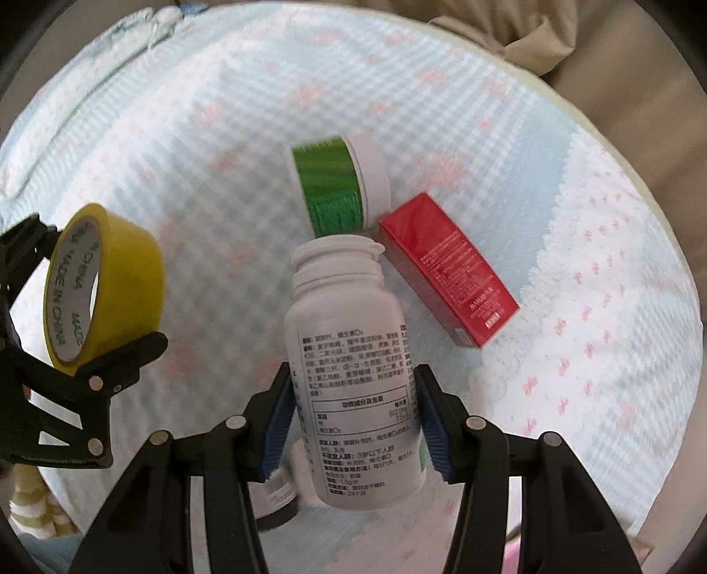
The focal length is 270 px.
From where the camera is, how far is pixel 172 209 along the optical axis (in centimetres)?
19.9

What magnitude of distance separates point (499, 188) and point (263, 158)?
21.0 centimetres

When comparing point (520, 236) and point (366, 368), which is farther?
point (520, 236)

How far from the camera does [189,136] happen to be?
0.700ft

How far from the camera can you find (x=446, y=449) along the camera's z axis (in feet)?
0.219

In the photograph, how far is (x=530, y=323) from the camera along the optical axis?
0.183 meters

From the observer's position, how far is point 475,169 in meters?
0.206

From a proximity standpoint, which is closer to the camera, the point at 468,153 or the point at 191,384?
the point at 191,384

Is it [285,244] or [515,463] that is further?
[285,244]

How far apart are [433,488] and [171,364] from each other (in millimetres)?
225

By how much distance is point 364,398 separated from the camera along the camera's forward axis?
3.48 inches

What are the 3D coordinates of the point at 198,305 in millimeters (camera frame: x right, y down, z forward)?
(-120, 6, 185)

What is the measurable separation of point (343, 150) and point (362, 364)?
0.124m

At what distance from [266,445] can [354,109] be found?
0.270 m

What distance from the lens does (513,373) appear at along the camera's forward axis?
176 mm

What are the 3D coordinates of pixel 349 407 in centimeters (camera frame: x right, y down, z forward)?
(-0.2, 3.8, 8.8)

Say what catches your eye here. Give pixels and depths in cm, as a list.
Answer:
- white pill bottle (349, 318): 9.5 cm
- green-and-white jar (340, 190): 14.6 cm
- red box (446, 274): 15.2 cm

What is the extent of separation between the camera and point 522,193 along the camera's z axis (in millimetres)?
203
